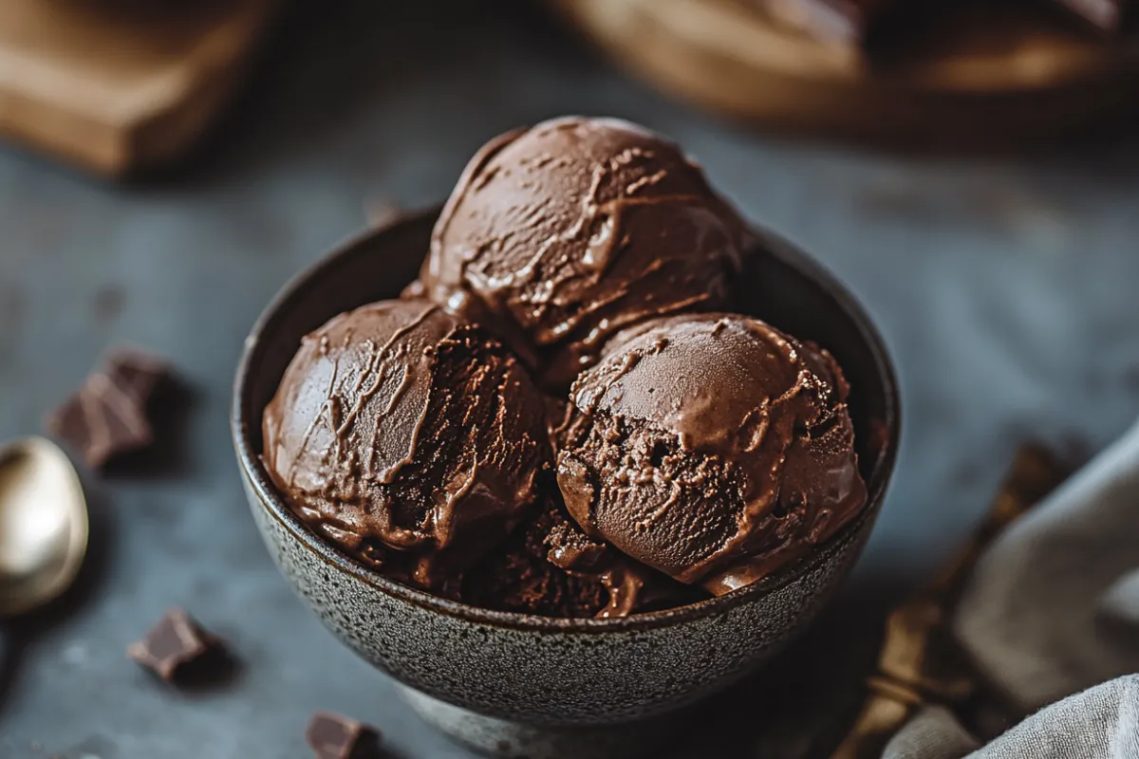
[INFO] closest between the chocolate shard near x=112, y=407 and the chocolate ice cream scoop near x=580, y=240: chocolate ice cream scoop
[INFO] true distance the chocolate shard near x=112, y=407 to the chocolate ice cream scoop near x=580, y=240 (cm): 12
[INFO] distance camera to the spot at x=754, y=570 (cm): 29
[INFO] the bowl rim near x=531, y=620 camera distance (cm): 28
[INFO] the spot at x=5, y=131 distance from viewpoint (cm): 46
[INFO] dist the spot at x=902, y=139 to the bowl rim near x=531, y=620 (cm): 23
